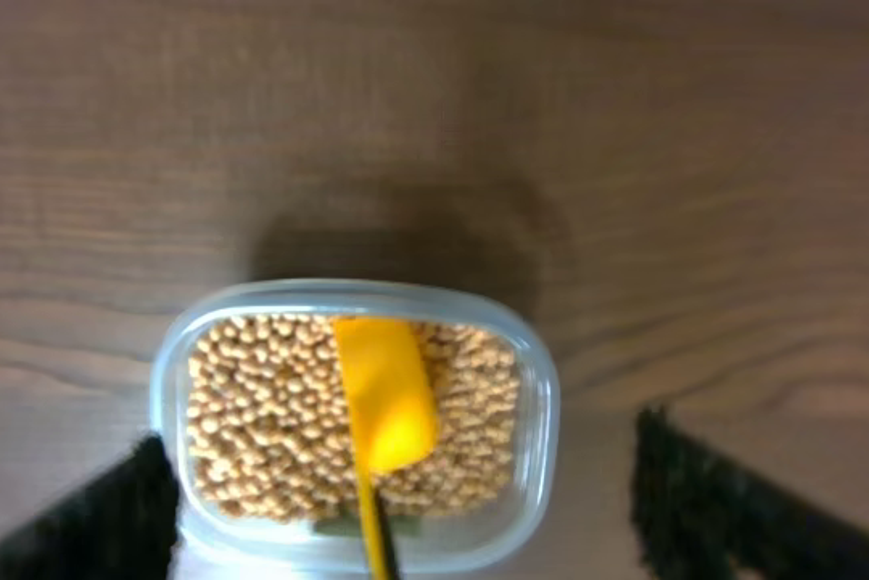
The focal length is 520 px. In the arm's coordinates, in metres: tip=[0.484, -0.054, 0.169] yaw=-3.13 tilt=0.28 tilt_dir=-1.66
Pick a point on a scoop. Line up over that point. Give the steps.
Scoop: pixel (391, 411)
Spot straight below the gripper: (383, 331)
Offset right in the picture ≈ 0.003 m
Offset up in the picture ≈ -0.029 m
Picture right, in the arm's axes = (cos(yaw), sin(yaw)) = (cos(-3.13), sin(-3.13)) = (-1.000, -0.012)
Picture up, in the arm's axes = (-sin(yaw), cos(yaw)) = (0.012, -1.000)
Move = offset right * picture right + offset up * picture up = 0.003 * (-1.000, -0.012) + (-0.029) * (0.012, -1.000) = (-0.003, 0.029) m
Target = tip + move = (0.484, -0.054) + (-0.003, 0.029) = (0.481, -0.025) m
Length of the move = sqrt((-0.003)^2 + 0.029^2) = 0.029 m
Lined up before moving (within 0.02 m)? 0.029 >= 0.02, so no
